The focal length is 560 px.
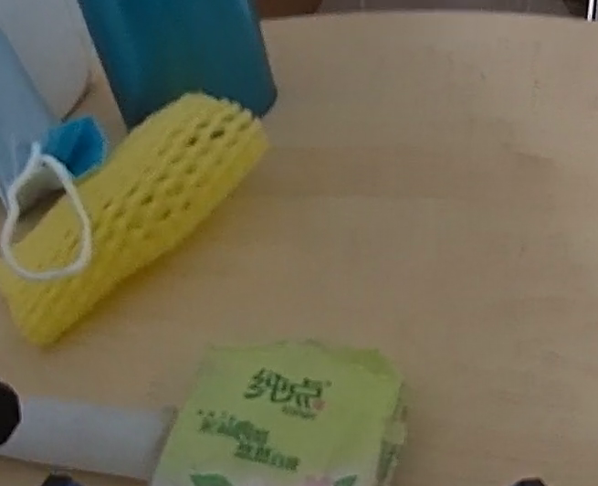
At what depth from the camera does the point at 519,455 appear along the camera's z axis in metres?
0.127

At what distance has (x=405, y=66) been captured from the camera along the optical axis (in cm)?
30.1

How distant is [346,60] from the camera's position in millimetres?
317

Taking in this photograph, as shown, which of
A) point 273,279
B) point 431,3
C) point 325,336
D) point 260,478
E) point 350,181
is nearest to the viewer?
point 260,478

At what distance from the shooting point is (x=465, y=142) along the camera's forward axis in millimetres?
235

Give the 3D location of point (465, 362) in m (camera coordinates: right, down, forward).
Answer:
(0.048, 0.033, 0.152)

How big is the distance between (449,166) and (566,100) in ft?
0.296

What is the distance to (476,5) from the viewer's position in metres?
2.408

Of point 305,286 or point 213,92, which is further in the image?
point 213,92

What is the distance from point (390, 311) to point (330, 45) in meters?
0.225

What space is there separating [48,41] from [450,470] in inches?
12.70

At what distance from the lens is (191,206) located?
193 millimetres

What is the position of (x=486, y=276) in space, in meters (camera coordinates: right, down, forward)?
(0.061, 0.010, 0.176)

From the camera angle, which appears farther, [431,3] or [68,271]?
[431,3]

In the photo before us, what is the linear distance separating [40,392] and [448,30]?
12.19 inches

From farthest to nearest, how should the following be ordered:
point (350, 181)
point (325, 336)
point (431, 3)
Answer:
1. point (431, 3)
2. point (350, 181)
3. point (325, 336)

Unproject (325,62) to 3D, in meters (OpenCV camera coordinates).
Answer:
(0.016, -0.107, 0.320)

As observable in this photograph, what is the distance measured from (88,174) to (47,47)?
0.165 metres

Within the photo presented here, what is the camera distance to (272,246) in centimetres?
20.3

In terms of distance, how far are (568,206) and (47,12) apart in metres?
0.304

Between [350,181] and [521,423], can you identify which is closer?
[521,423]

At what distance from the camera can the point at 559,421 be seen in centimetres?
13.2

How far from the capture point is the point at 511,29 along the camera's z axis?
329 mm
